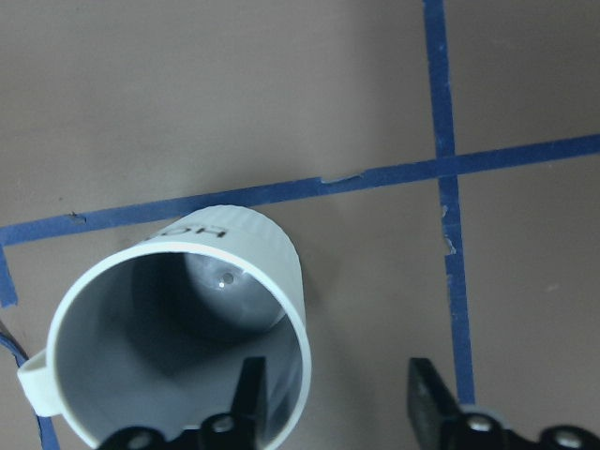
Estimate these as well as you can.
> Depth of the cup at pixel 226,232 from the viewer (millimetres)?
roughly 160 millimetres
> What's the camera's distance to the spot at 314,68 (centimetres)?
roughly 21.0 centimetres
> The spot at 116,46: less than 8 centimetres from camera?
nope
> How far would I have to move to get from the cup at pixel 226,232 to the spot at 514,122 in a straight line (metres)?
roughly 0.153 metres
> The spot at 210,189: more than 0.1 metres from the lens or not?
yep
